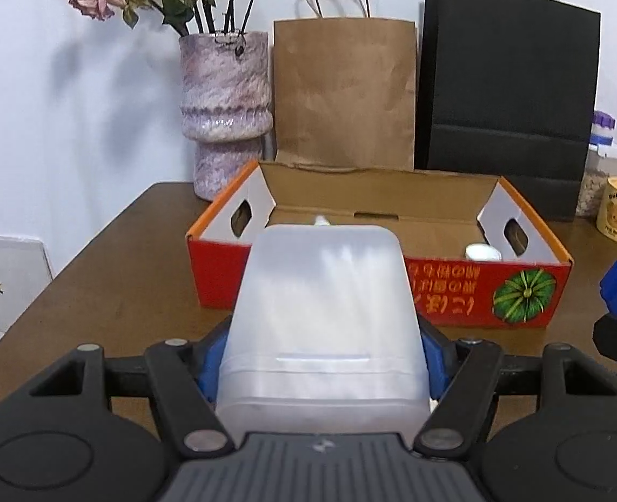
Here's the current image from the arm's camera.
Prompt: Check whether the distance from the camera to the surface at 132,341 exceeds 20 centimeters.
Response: Yes.

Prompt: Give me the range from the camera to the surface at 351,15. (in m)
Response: 0.541 meters.

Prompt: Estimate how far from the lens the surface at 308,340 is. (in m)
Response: 0.115 meters.

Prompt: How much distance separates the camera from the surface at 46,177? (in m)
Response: 0.715 meters.

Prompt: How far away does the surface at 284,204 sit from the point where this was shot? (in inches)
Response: 21.7 inches.

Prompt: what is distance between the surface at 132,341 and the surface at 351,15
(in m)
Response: 0.536 meters.

